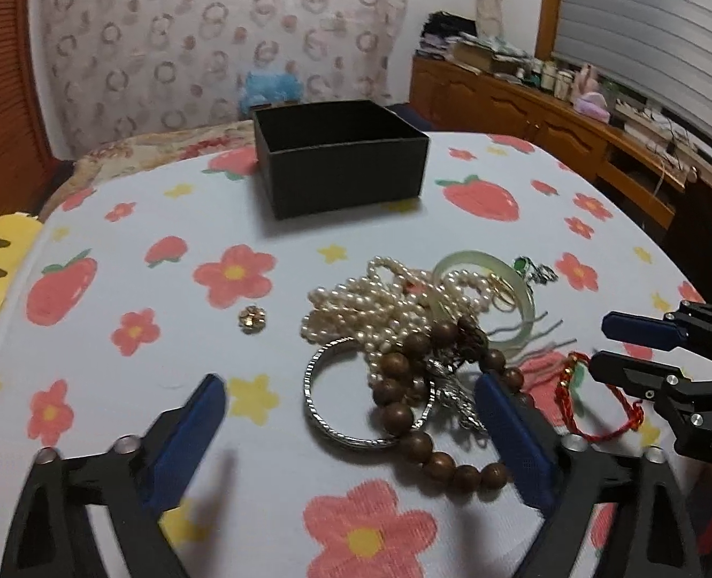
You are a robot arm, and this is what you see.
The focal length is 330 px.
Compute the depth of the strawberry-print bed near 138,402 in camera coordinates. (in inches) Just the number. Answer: 5
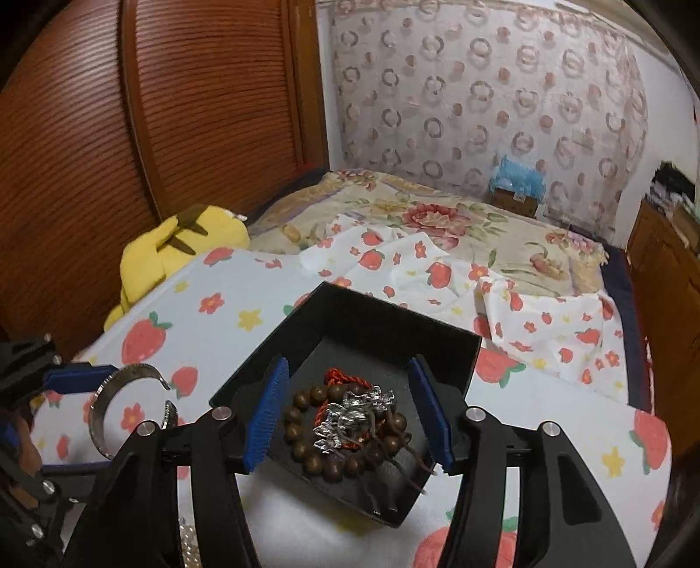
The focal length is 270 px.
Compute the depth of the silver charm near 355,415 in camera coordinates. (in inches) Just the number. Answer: 7
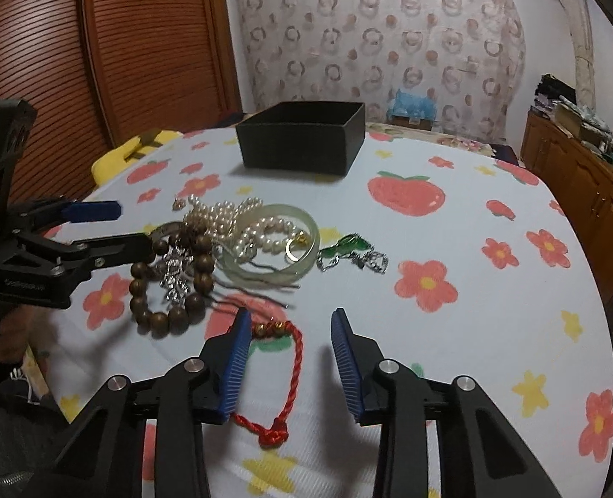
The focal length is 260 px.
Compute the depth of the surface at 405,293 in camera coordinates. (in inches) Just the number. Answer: 6
